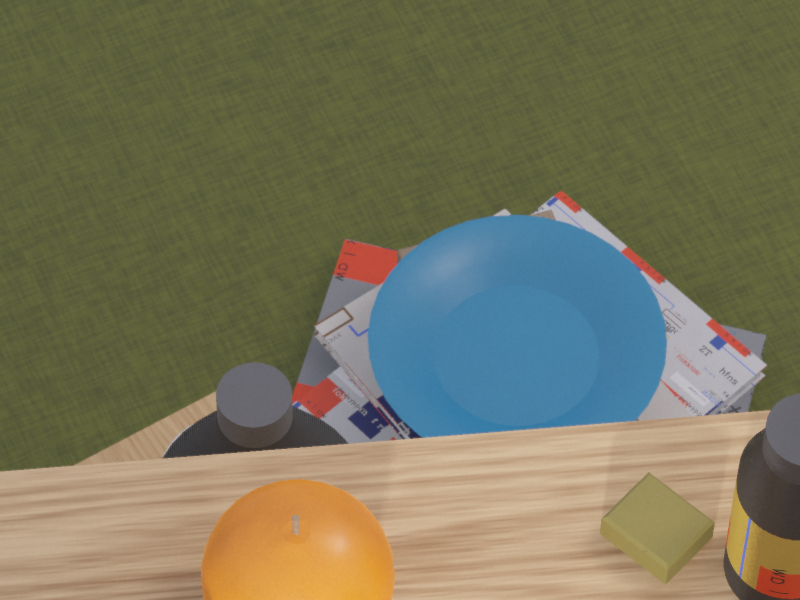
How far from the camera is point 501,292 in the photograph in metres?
1.76

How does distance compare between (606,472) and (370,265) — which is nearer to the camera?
(606,472)

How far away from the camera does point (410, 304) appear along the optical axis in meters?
1.75

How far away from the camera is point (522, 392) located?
1.73 m

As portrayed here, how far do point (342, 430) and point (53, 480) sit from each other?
40.2 centimetres

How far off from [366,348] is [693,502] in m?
0.43

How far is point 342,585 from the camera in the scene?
1.29m

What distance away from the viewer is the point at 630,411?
1.71 meters

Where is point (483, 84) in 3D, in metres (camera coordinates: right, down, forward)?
(0.044, -0.112, 1.919)

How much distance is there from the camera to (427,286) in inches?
69.16

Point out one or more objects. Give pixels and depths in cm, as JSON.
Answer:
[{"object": "plate", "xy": [515, 330], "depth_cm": 175.3}]

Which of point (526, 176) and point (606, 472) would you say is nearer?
point (606, 472)

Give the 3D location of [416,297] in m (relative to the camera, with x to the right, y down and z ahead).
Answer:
(0.008, -0.001, 1.753)

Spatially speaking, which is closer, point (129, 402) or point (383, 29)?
point (129, 402)

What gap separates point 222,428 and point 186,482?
7.8 cm

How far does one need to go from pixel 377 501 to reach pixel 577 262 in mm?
409

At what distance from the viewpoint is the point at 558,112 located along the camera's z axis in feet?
6.27

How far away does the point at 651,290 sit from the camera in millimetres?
1748
